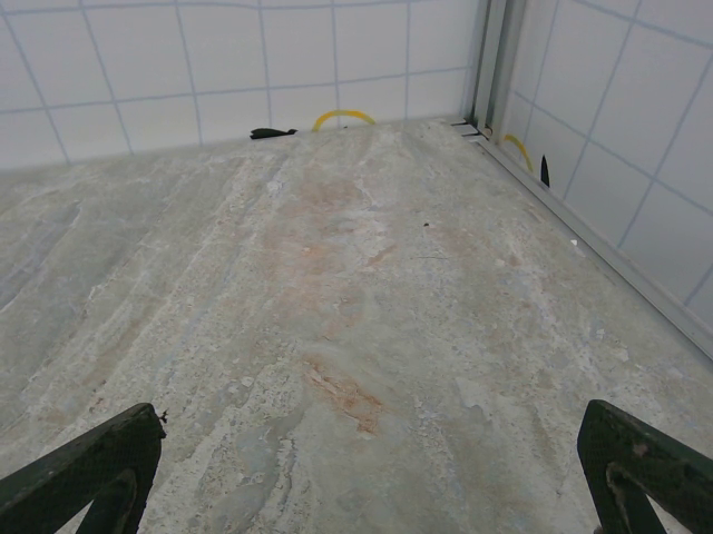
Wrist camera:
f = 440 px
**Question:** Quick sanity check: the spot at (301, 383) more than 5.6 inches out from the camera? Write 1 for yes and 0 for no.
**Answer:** 1

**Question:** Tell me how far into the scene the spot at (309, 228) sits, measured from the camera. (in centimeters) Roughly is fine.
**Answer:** The camera sees the spot at (309, 228) at a depth of 32 centimeters.

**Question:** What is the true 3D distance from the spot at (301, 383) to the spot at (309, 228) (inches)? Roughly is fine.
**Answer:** The straight-line distance between the spot at (301, 383) and the spot at (309, 228) is 5 inches.

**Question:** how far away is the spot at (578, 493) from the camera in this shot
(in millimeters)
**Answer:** The camera sees the spot at (578, 493) at a depth of 176 millimeters.

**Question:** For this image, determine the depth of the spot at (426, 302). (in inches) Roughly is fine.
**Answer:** In camera coordinates, the spot at (426, 302) has a depth of 10 inches.

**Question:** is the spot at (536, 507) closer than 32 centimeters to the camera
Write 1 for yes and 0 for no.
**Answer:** 1

